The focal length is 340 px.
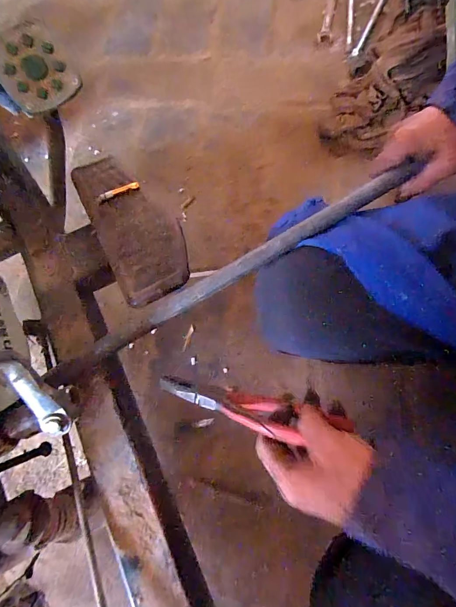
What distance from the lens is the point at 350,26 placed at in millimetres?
895

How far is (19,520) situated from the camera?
31.5 centimetres

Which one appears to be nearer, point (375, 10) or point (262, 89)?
point (262, 89)

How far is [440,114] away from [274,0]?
934 mm

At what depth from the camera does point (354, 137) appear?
0.727 metres

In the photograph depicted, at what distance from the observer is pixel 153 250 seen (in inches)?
15.26

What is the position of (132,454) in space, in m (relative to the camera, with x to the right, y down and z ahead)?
(-0.093, 0.146, 0.341)

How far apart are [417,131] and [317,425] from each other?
314 millimetres

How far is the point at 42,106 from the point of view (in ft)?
1.192

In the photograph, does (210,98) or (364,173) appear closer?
(364,173)

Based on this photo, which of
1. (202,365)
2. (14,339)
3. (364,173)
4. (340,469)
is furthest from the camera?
(364,173)

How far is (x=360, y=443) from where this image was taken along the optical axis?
0.901ft

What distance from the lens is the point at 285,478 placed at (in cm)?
28.2

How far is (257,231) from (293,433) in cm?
47.4

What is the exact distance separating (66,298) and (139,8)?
87.1cm

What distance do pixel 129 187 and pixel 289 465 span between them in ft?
1.145

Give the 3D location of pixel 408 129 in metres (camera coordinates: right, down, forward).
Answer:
(0.191, -0.185, 0.355)

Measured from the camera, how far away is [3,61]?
33.6cm

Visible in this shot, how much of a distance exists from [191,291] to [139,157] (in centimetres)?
51.1

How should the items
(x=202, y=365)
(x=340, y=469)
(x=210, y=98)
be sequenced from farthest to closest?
(x=210, y=98), (x=202, y=365), (x=340, y=469)

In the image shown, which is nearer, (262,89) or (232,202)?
(232,202)

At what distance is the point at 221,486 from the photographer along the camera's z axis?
554 millimetres

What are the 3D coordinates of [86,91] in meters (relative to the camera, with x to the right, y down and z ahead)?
(-0.355, -0.535, 0.834)
